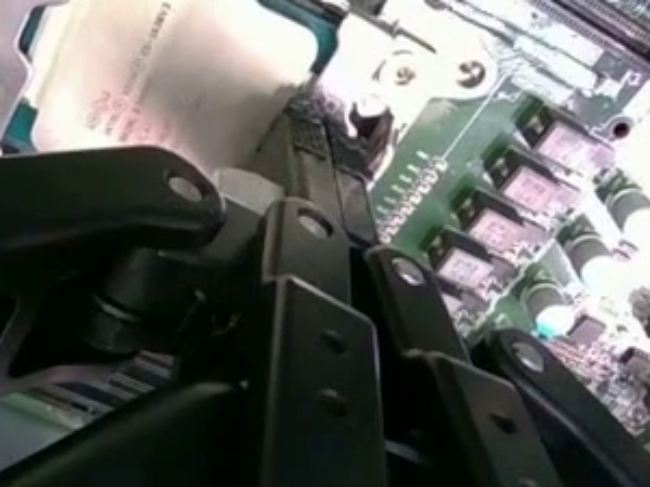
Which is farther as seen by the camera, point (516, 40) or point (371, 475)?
point (516, 40)

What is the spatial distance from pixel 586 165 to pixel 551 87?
0.017 meters

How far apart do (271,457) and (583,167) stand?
11.4 centimetres

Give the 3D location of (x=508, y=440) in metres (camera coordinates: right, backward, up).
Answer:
(0.019, -0.091, -0.020)

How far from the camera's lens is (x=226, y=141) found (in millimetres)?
154

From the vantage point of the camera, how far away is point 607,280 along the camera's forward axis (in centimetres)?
17.5

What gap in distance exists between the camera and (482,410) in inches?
3.70

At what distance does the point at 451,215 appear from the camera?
174 millimetres

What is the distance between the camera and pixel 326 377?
8.6 cm

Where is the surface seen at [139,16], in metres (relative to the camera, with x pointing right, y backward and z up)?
(-0.030, -0.139, 0.037)

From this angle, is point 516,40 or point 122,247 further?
point 516,40

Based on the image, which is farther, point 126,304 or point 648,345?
point 648,345

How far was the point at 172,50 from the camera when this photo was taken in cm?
14.2

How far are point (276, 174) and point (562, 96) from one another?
5.6 cm

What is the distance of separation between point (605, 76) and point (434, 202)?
0.127 feet

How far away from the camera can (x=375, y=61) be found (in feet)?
0.489

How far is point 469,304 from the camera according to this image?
0.186 metres

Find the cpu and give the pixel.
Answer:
(180, 66)
